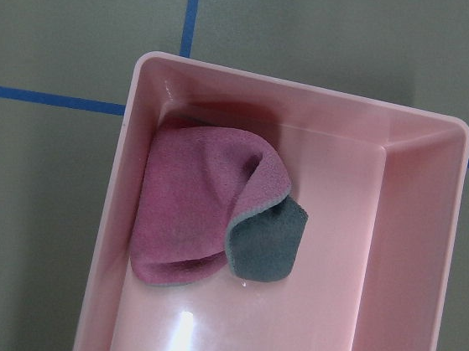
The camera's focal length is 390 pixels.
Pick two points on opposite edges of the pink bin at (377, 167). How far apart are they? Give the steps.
Real size ≈ 24.9 cm
Edge pixels: (104, 209), (447, 281)
Apparent size = √((447 − 104)² + (281 − 209)²) = 350 px
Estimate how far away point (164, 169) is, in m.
0.340
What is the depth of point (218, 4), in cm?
37.3
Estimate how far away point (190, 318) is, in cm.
35.8
